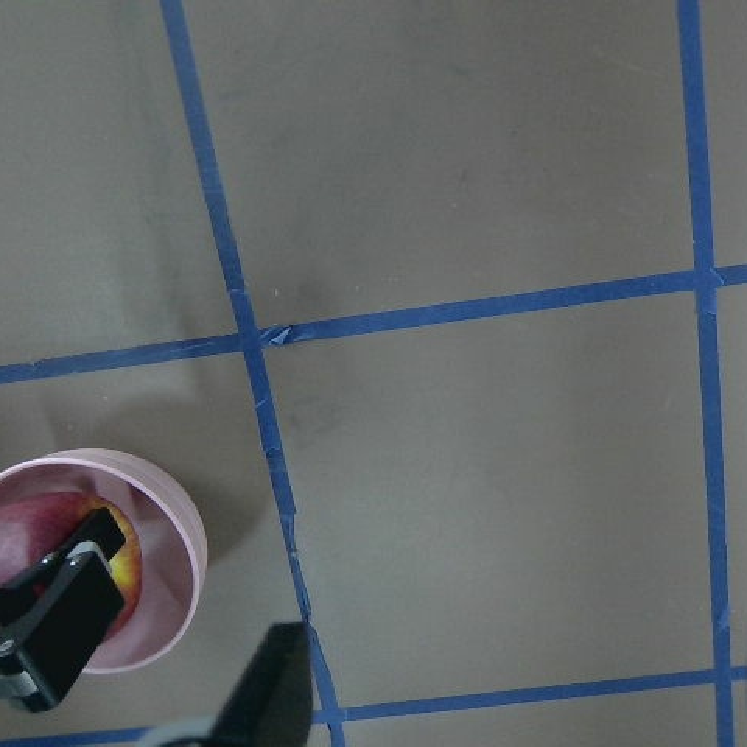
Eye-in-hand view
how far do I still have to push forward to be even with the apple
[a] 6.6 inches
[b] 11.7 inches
[a] 6.6 inches
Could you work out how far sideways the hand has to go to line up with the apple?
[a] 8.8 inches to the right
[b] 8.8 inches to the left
[b] 8.8 inches to the left
